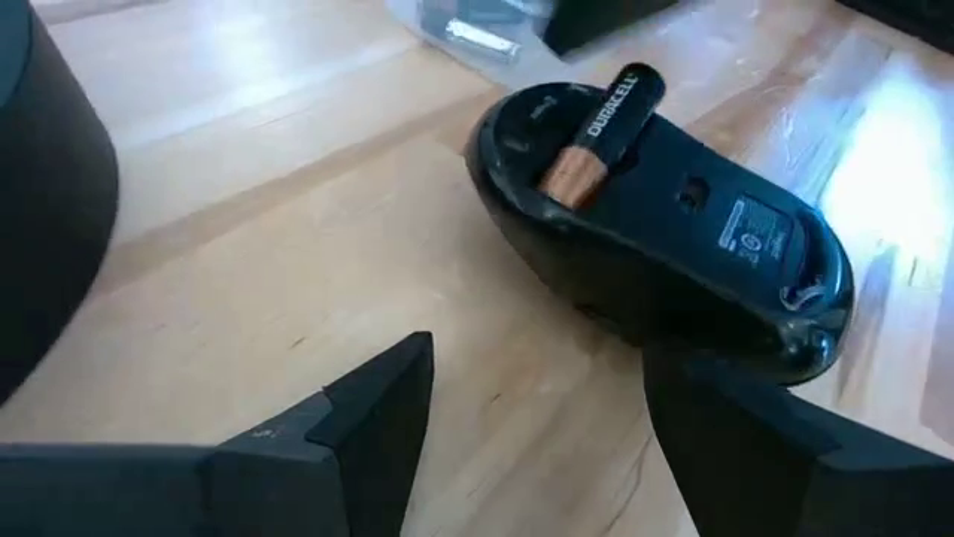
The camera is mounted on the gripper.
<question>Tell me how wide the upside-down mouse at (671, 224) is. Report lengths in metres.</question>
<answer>about 0.057 m</answer>
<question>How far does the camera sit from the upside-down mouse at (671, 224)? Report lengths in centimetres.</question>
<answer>about 11.9 cm</answer>
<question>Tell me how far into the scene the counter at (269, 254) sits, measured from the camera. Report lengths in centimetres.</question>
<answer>about 13.5 cm</answer>
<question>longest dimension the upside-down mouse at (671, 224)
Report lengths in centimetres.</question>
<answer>about 10.5 cm</answer>
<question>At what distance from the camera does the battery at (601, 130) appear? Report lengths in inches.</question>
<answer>about 5.0 in</answer>
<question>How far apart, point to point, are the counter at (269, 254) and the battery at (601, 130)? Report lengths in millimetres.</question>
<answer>about 97 mm</answer>
